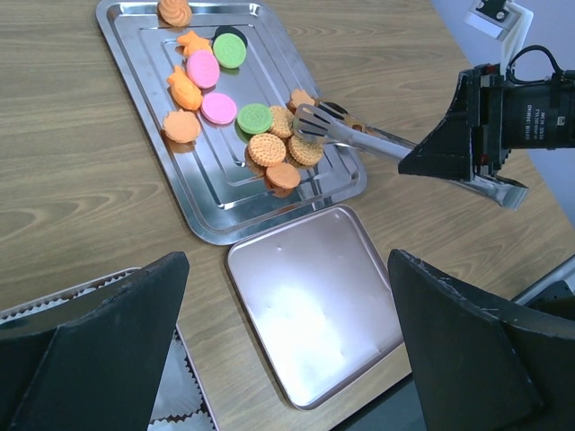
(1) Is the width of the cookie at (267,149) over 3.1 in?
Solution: no
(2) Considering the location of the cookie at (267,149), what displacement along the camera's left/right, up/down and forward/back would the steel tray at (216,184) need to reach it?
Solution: right 2.2 in; up 1.8 in; forward 1.2 in
